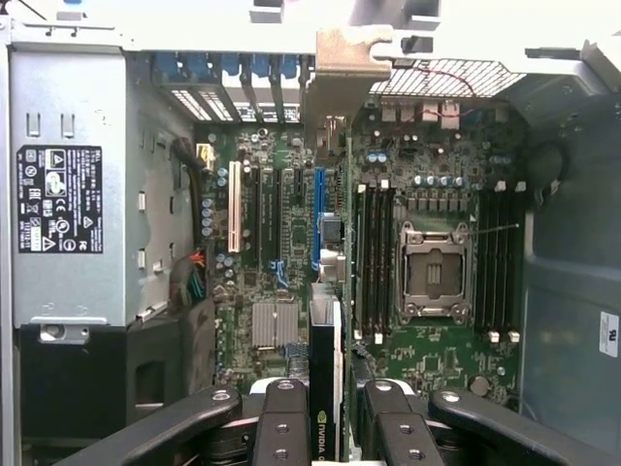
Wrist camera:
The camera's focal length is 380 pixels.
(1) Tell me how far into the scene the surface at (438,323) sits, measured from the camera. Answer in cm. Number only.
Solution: 38.3
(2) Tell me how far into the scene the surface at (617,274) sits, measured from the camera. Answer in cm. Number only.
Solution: 26.5
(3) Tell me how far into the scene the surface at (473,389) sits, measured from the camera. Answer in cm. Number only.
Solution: 38.4
